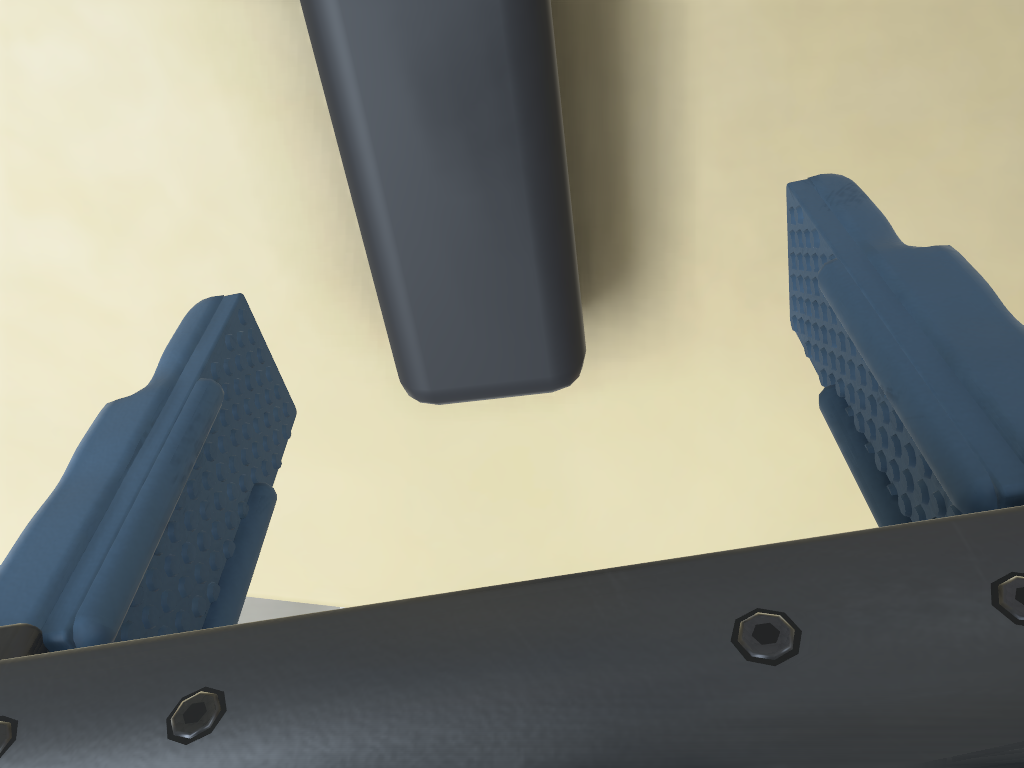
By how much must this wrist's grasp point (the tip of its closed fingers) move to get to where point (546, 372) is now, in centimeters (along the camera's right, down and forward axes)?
(0.9, 1.1, 10.0)

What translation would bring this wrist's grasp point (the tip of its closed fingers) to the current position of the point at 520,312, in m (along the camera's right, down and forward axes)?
(0.001, -0.006, 0.088)

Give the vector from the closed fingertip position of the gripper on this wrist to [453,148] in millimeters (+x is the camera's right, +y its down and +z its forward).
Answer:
(-16, -45, 60)

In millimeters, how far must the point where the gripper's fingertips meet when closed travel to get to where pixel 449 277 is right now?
85

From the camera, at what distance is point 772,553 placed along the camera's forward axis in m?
0.065

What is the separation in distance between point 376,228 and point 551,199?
0.048 metres

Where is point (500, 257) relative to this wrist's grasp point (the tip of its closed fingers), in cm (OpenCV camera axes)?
(-0.5, -2.1, 7.7)

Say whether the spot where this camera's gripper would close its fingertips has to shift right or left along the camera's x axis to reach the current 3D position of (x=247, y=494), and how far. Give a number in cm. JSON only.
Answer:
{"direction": "left", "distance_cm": 4.5}

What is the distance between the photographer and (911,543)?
0.208ft

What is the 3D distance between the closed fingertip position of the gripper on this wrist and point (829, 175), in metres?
0.056

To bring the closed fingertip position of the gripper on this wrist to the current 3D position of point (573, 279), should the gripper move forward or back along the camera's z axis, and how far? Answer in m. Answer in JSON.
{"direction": "forward", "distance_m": 0.088}

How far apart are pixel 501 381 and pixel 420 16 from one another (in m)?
0.105

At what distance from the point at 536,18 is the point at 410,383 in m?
0.110

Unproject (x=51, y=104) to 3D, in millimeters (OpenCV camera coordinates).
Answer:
(-140, -85, 256)

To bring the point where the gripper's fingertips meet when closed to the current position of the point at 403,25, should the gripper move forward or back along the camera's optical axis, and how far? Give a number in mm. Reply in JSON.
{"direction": "forward", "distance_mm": 43}

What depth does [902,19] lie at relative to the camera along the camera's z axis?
0.242 metres

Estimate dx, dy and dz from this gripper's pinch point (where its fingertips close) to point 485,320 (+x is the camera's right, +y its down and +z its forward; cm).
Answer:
(-0.9, -0.4, 8.9)

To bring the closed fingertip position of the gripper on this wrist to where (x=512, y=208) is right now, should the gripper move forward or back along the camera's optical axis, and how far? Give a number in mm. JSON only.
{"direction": "forward", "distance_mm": 69}

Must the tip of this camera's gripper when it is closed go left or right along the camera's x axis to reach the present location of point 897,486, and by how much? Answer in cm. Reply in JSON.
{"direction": "right", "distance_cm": 4.8}

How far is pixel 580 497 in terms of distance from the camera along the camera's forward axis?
35.0 centimetres
